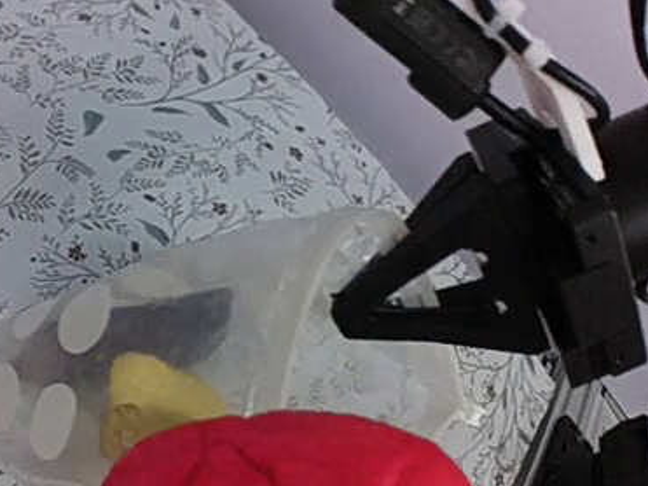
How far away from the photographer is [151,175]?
47.7 cm

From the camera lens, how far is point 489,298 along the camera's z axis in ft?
0.73

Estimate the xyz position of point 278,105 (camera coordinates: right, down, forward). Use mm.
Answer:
(-47, -146, 622)

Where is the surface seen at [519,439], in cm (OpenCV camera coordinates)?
(20.6, 19.9, 57.2)

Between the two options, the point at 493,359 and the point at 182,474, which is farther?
the point at 493,359

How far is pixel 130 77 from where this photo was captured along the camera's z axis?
52.3cm

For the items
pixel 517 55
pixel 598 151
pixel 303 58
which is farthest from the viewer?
pixel 303 58

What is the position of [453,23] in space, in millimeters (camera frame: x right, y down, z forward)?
(38, -63, 162)

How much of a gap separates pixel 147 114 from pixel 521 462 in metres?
0.49

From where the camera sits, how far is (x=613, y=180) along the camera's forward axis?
177 mm

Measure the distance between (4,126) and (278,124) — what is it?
0.912ft

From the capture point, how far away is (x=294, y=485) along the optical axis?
0.07 metres

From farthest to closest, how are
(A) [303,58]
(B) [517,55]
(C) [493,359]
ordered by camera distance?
(A) [303,58], (C) [493,359], (B) [517,55]

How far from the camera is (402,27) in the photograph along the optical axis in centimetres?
16.2

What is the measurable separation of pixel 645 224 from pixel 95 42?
1.668 feet

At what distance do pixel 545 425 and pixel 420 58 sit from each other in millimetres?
553

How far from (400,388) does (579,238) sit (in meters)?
0.12

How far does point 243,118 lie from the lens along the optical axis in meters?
0.58

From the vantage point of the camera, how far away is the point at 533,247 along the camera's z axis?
184mm

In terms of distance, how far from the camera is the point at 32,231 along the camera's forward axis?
1.279ft

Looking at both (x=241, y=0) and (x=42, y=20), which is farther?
(x=241, y=0)

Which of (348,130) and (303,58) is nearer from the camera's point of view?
(348,130)

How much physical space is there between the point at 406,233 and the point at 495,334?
48mm
